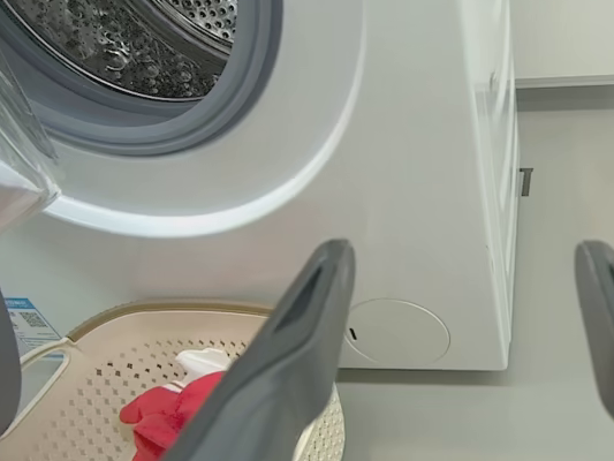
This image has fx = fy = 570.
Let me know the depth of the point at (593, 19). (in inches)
33.6 inches

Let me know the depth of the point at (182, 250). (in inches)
21.9 inches

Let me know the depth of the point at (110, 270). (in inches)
23.8 inches

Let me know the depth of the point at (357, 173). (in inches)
17.5 inches

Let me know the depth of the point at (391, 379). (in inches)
24.3 inches

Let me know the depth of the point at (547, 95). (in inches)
41.6 inches

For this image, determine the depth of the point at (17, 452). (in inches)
20.9 inches

